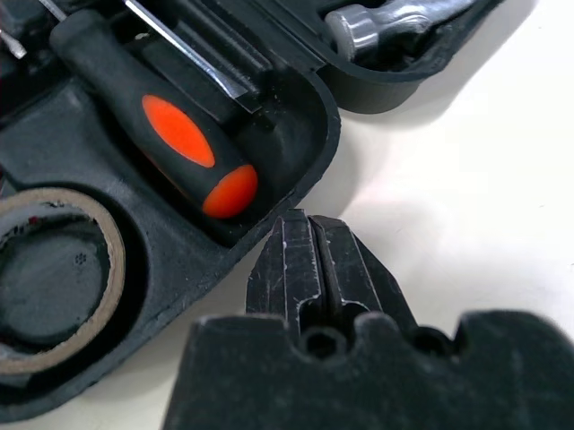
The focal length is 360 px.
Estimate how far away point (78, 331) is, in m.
0.10
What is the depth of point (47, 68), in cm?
13.8
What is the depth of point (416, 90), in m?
0.15
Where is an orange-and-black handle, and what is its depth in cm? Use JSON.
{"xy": [179, 143], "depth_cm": 11.7}
